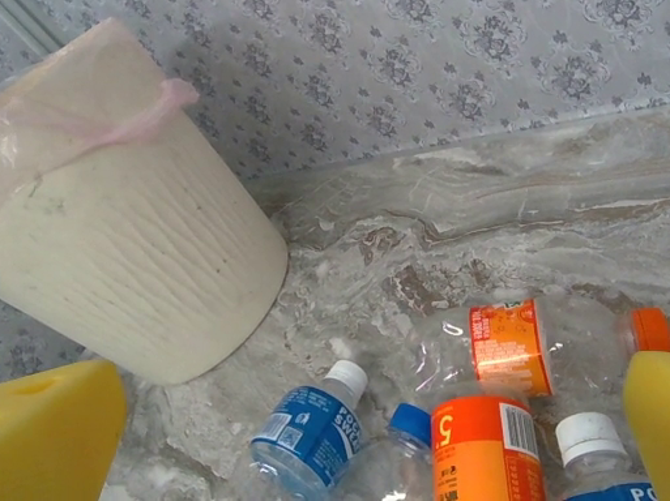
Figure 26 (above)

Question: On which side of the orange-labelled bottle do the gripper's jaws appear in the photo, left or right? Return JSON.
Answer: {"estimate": "left"}

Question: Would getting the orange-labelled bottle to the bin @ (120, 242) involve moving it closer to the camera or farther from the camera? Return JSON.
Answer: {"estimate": "farther"}

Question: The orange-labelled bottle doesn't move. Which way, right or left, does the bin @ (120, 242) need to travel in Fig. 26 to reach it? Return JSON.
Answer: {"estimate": "right"}

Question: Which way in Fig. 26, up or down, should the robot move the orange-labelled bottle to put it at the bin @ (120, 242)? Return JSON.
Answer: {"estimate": "up"}

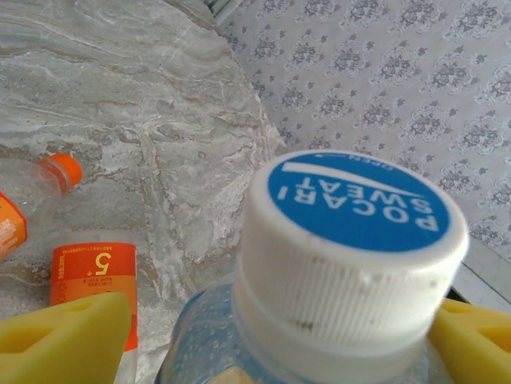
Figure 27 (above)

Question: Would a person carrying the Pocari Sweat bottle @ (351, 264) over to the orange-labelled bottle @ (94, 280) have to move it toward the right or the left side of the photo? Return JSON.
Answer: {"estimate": "left"}

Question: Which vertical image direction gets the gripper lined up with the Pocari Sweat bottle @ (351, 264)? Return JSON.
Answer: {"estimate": "up"}

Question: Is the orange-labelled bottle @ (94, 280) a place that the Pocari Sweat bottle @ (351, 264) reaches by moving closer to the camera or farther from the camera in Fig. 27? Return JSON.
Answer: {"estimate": "farther"}

